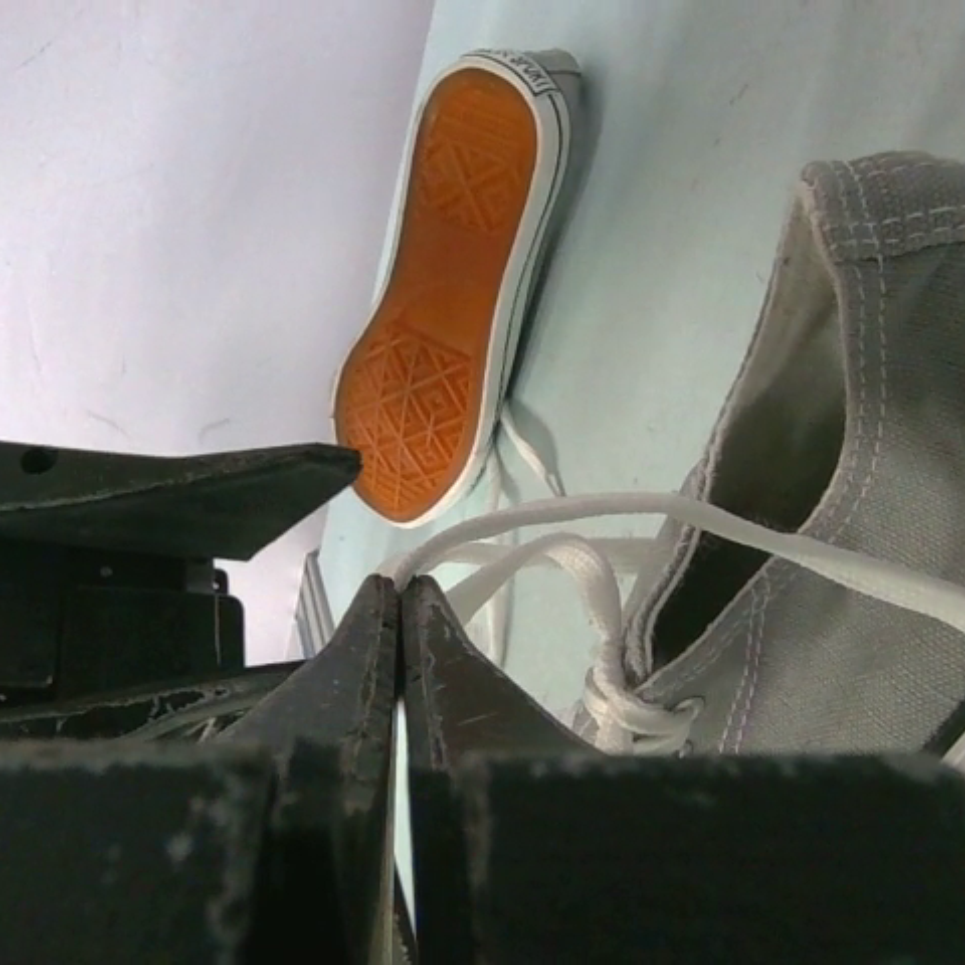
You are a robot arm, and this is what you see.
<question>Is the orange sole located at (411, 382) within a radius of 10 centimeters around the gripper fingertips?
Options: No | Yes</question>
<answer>No</answer>
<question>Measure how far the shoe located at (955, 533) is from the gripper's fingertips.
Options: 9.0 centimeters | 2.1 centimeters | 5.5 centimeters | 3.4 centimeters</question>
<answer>9.0 centimeters</answer>
